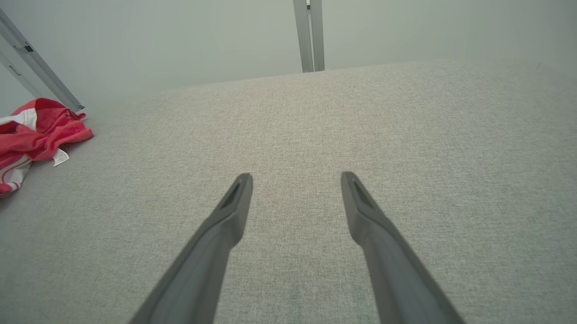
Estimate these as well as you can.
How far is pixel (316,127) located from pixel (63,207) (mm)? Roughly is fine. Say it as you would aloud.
Three hundred fifty-four millimetres
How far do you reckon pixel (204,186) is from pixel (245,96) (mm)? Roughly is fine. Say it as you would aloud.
Two hundred four millimetres
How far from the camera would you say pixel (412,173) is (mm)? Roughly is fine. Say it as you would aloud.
Two hundred twenty-eight millimetres
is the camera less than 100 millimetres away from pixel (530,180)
Nope
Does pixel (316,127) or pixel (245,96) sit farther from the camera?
Pixel (245,96)
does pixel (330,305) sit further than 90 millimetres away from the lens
Yep
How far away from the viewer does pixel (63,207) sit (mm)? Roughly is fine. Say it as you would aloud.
Two hundred eighty-one millimetres
